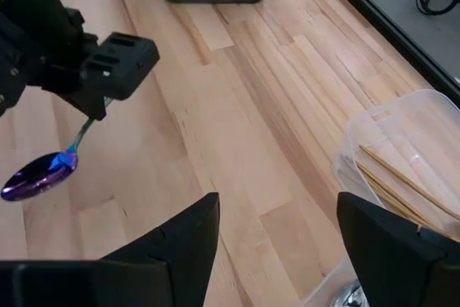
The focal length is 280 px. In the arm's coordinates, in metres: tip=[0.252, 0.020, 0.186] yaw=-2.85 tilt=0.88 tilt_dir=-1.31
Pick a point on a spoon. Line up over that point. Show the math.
Spoon: at (46, 172)
Where the gripper would land: (257, 271)
Offset right in the picture: about -0.195 m
Offset up in the picture: about 0.070 m
Picture right, in the arm's axes = (cos(yaw), sin(yaw)) = (cos(-2.85), sin(-2.85)) = (-0.958, -0.287)
Picture up, in the arm's axes = (-sin(yaw), cos(yaw)) = (0.287, -0.958)
Move = offset right * picture right + offset up * picture up = -0.195 * (-0.958, -0.287) + 0.070 * (0.287, -0.958) = (0.207, -0.011) m
Goal = tip + move = (0.252, 0.020) + (0.207, -0.011) = (0.459, 0.009) m
Distance to move = sqrt(0.207^2 + (-0.011)^2) = 0.207 m
Lined up to begin with (within 0.02 m)? 0.207 >= 0.02, so no
